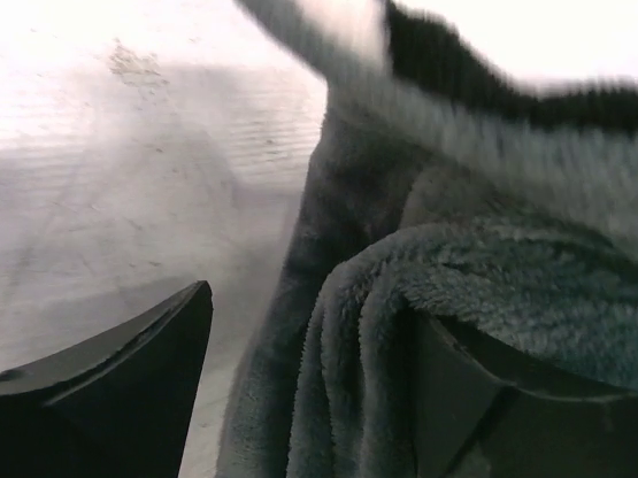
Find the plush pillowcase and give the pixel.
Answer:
[355, 361]

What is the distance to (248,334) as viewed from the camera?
0.181 meters

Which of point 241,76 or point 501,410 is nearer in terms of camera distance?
point 501,410

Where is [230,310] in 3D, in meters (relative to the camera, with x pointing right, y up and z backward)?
(-0.034, -0.028, -0.176)

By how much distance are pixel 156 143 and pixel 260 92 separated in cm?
4.7

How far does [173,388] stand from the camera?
0.364ft

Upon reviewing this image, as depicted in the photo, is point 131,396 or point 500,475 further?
point 131,396

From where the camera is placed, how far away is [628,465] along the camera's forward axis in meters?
0.043

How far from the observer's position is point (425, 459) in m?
0.105

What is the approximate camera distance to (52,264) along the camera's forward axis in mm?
137

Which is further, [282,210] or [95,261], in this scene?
[282,210]

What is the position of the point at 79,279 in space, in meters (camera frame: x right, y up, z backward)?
(-0.075, -0.013, -0.142)

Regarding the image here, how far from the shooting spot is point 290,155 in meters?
0.189

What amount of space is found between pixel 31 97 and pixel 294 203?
0.099 metres

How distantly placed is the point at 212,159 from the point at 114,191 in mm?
37

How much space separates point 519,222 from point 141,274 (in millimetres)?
119

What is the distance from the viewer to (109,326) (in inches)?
5.83

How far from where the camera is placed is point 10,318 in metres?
0.131
